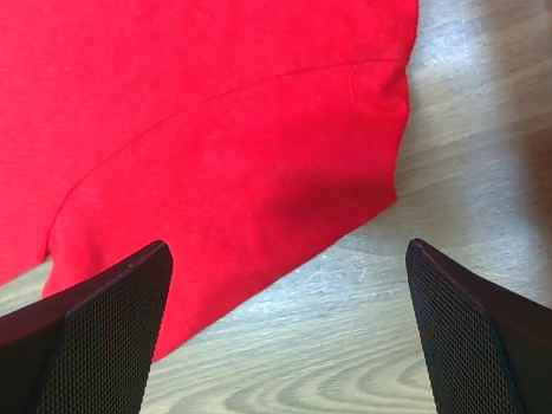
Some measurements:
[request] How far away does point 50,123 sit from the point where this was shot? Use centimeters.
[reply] 22.8 centimeters.
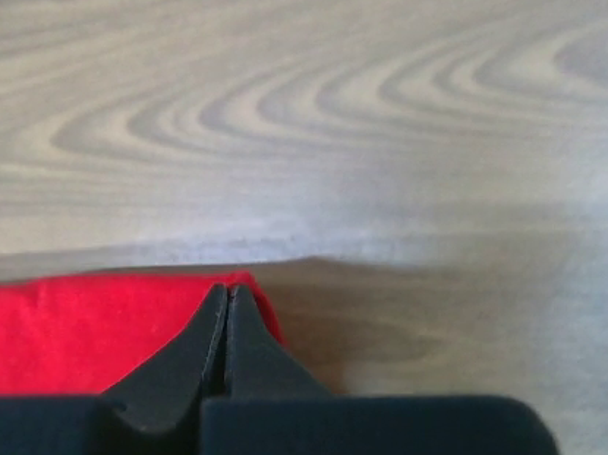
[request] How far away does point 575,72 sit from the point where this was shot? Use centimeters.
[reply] 15.8 centimeters.
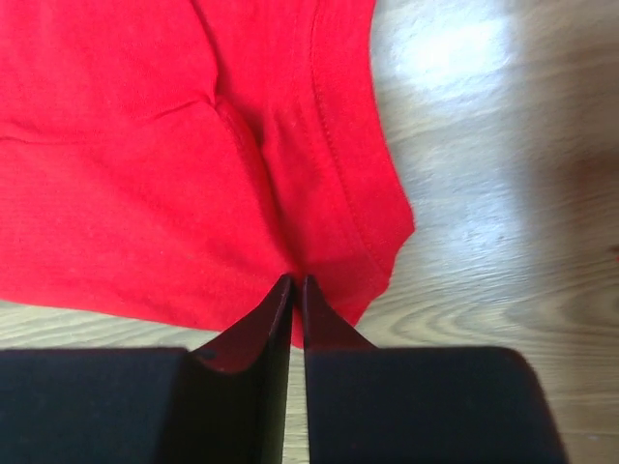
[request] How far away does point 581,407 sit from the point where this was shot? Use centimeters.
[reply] 16.5 centimeters.
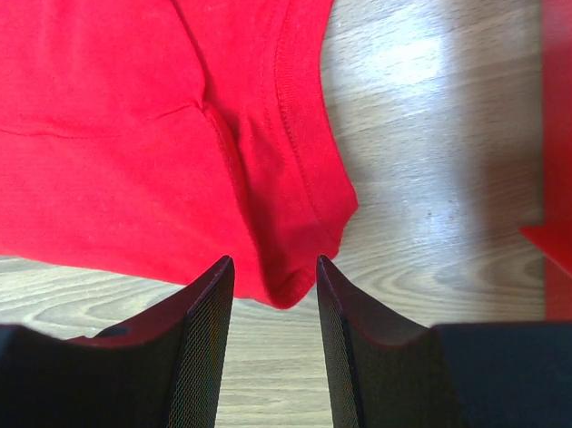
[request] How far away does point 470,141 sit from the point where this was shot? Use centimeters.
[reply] 16.0 centimeters.
